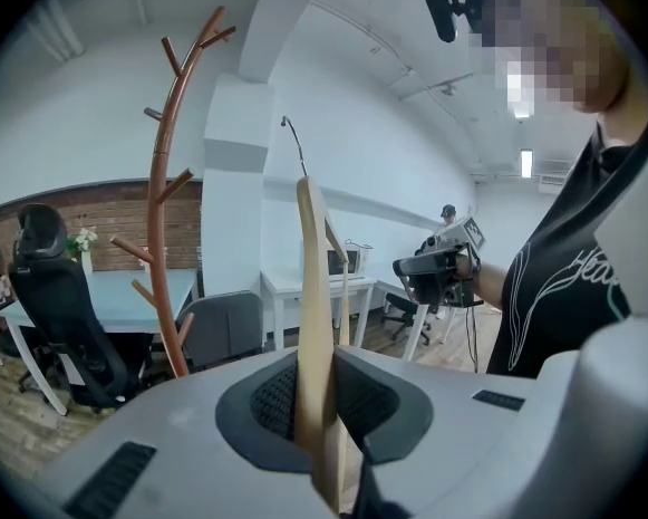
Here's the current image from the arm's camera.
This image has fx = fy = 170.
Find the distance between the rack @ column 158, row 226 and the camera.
As far as I can tell, the rack @ column 158, row 226 is 23.0 cm from the camera.
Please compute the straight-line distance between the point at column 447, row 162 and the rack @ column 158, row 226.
The actual distance between the point at column 447, row 162 and the rack @ column 158, row 226 is close to 390.4 cm.
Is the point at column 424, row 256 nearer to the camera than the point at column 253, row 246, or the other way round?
In the depth comparison of the point at column 253, row 246 and the point at column 424, row 256, the closer one is the point at column 424, row 256.
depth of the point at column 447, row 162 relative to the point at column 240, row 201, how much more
From the viewpoint, the point at column 447, row 162 is farther than the point at column 240, row 201 by approximately 147.0 cm.
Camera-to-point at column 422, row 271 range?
The point at column 422, row 271 has a depth from the camera of 23.5 cm.
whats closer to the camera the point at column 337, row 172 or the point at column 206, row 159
For the point at column 337, row 172 versus the point at column 206, row 159, closer to the camera is the point at column 206, row 159.
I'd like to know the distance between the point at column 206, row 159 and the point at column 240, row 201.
In the real scene, the point at column 206, row 159 and the point at column 240, row 201 are separated by 36.1 cm, point to point.
